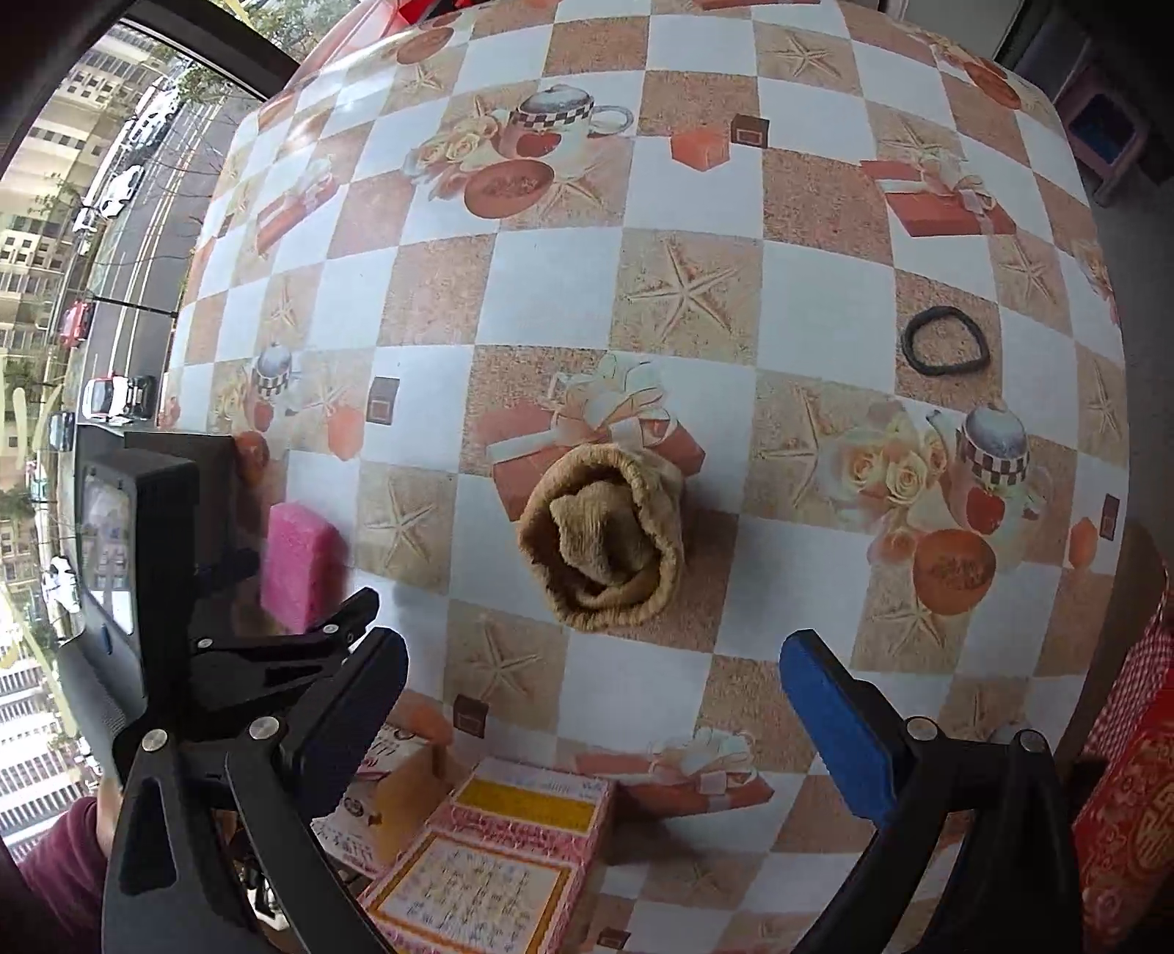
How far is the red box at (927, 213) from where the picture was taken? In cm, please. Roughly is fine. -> 15 centimetres.
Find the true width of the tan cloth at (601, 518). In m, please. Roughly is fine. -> 0.05 metres.
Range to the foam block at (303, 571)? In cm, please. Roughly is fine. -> 22 centimetres.
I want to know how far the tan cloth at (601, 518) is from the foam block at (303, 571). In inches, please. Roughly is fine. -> 8 inches.
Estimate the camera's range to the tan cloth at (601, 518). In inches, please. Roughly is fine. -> 5 inches.
